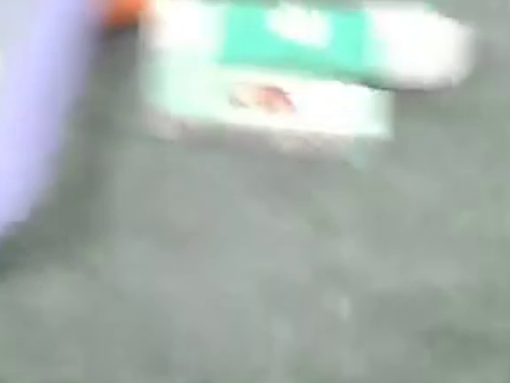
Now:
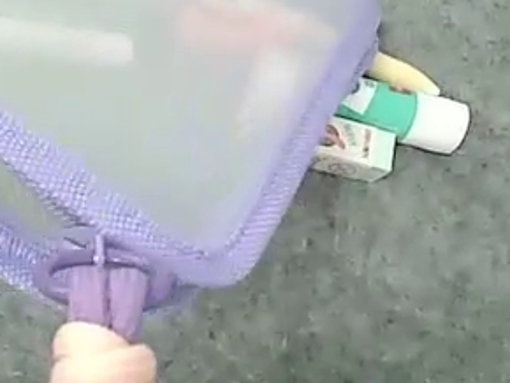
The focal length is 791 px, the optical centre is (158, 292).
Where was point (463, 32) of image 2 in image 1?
out of view
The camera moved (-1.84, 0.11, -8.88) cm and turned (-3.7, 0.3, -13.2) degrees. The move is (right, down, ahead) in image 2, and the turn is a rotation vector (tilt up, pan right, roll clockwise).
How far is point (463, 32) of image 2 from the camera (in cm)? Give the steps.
Match in image 1: out of view, so can't triangulate
Depth ≈ 32.4 cm
